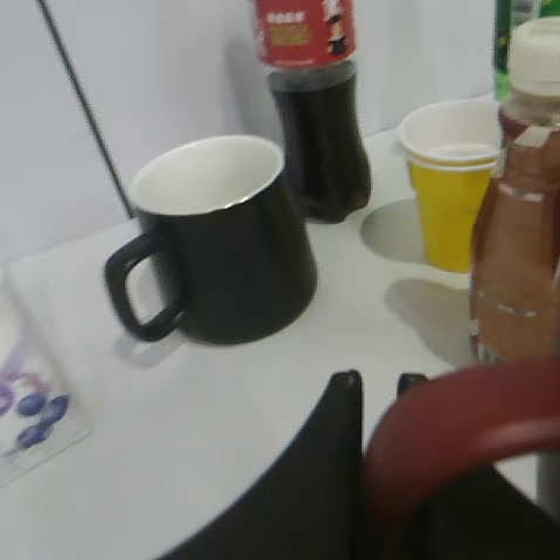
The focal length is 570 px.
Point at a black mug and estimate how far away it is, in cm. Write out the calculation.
Position in the image: (226, 244)
Endpoints: (105, 275), (301, 219)
Span in the image = √((301 - 105)² + (275 - 219)²) = 204 px
Actual span ≈ 10.2 cm
Depth = focal length · actual span / span in the image = 570 · 10.2 / 204 = 28.5 cm
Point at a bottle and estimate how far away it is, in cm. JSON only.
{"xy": [550, 117], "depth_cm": 20.2}
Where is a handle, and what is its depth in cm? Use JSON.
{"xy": [148, 244], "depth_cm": 27.9}
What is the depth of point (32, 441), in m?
0.261
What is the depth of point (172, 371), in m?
0.310
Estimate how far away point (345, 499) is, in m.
0.073
